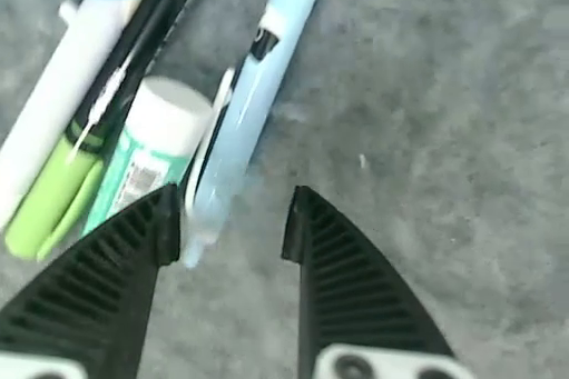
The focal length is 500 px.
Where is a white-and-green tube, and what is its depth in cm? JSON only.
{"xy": [148, 146], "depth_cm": 12.6}
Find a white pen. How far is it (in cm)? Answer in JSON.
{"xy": [69, 95], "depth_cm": 13.1}
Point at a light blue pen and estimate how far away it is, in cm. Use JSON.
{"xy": [302, 2], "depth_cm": 12.2}
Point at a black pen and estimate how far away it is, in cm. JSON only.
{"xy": [136, 69], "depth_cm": 12.8}
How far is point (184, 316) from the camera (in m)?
0.16
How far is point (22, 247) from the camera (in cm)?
14.2
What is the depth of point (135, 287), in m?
0.10
